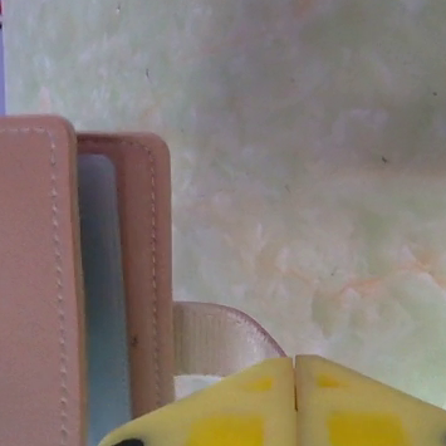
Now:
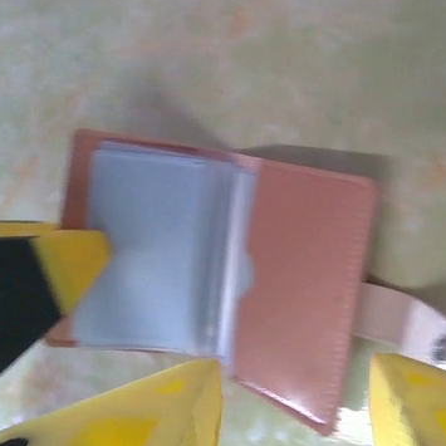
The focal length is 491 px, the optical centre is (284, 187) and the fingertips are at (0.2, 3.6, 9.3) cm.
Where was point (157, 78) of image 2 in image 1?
[225, 78]
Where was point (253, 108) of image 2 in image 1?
[331, 93]
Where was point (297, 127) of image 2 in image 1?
[385, 107]
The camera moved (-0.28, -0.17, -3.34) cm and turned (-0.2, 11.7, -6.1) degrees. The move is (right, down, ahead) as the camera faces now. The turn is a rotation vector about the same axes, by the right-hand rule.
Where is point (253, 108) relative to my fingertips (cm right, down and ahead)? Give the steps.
In image 1: (331, 93)
Lens distortion: small
Corrected for the turn = (331, 93) rotated by (0.2, -11.7, 6.1) degrees = (240, 91)
Shift in y = 91 - 108 = -17 px
Pixels from centre = 91 - 187 = -96 px
Depth = (focal length * move down - pixels from centre * move ahead) / shift = (491 * (-0.17) - (-96) * (-3.34)) / (-17) = (-83.47 - 320.64) / (-17) = -404.11 / (-17) = 23.8 cm
Right of the camera = (x - centre x) * depth / focal length = (253 - 284) * 23.8 / 491 = -1.5 cm
Down from the camera = (y - centre y) * depth / focal length = (108 - 187) * 23.8 / 491 = -3.8 cm
From the fingertips = (right, down, depth) - fingertips = (-1.5, -3.8, 23.8) - (0.2, 3.6, 9.3) = (-1.7, -7.4, 14.5) cm
Would the fingertips close on that exact spot? no
